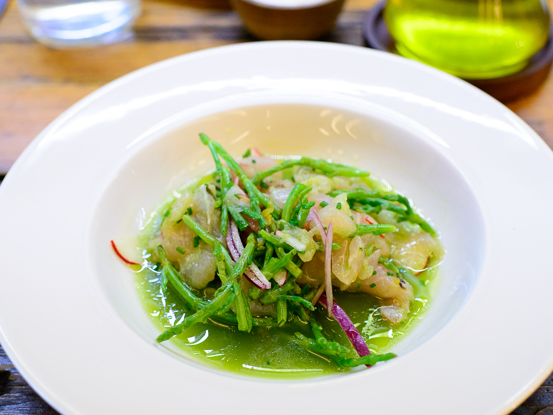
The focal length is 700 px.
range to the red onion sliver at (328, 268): 31.6 cm
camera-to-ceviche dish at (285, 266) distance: 31.7 cm
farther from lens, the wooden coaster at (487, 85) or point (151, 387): The wooden coaster at (487, 85)
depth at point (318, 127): 39.4 cm
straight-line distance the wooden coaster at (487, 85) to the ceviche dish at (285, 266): 19.8 cm
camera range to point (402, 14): 43.1 cm
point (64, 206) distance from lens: 31.8 cm
